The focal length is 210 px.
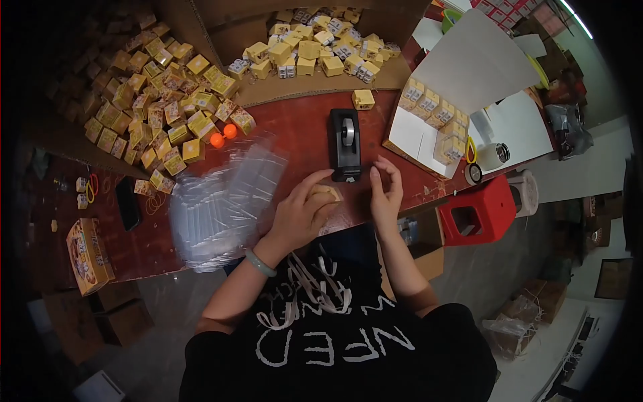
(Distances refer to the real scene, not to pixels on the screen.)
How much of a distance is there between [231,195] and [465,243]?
1.11 meters

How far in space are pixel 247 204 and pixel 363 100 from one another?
1.182ft

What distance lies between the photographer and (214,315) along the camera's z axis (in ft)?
0.96

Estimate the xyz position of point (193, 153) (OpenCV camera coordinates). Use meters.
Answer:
(-0.299, -0.115, 0.385)

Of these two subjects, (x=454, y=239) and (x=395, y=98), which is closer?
(x=395, y=98)

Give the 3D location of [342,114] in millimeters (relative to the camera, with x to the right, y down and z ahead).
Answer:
(34, -187, 403)

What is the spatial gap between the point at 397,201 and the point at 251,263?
27.8cm

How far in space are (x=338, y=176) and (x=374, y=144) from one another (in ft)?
0.42

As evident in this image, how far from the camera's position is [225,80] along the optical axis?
0.36 meters

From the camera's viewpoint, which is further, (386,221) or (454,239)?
(454,239)

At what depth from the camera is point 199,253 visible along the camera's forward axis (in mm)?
383

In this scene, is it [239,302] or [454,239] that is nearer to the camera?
[239,302]

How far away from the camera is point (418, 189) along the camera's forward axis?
19.02 inches

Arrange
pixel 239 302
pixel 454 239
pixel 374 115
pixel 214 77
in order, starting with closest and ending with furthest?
pixel 239 302, pixel 214 77, pixel 374 115, pixel 454 239

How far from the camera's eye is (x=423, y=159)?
0.48m

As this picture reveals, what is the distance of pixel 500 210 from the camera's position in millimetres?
729

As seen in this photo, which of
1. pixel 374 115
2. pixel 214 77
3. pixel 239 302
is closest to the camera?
pixel 239 302

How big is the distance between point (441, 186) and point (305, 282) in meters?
0.42

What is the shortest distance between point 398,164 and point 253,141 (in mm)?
353

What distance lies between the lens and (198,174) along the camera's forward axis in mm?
400

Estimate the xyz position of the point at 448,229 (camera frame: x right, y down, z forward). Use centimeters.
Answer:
(69.6, 14.5, 101.2)

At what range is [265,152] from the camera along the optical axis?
17.07 inches

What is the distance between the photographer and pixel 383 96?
1.618 feet
